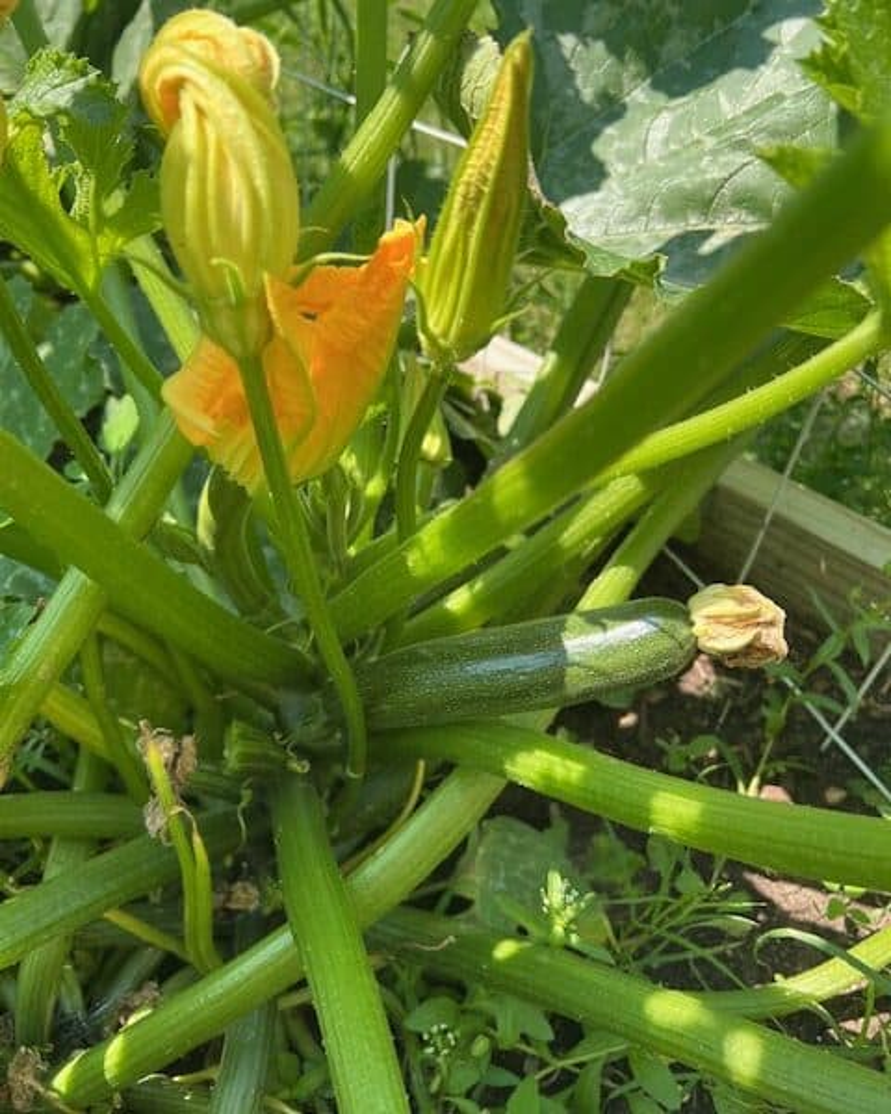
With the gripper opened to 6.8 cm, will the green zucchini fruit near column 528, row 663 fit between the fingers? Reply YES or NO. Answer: YES
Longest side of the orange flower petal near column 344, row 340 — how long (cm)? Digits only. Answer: 10.1
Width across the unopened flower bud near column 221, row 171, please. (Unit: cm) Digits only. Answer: 4.0
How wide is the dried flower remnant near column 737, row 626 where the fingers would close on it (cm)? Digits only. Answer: 3.2
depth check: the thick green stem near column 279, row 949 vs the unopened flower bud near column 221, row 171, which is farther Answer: thick green stem
